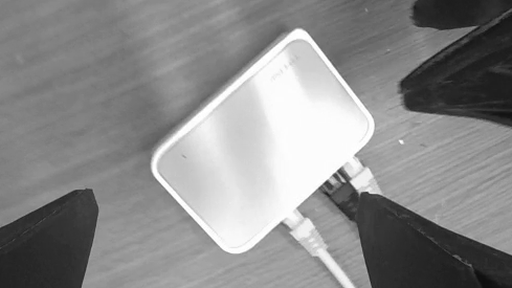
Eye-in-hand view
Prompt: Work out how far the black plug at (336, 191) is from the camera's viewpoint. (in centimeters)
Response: 24.9

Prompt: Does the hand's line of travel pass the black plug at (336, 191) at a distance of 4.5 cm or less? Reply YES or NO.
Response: NO.

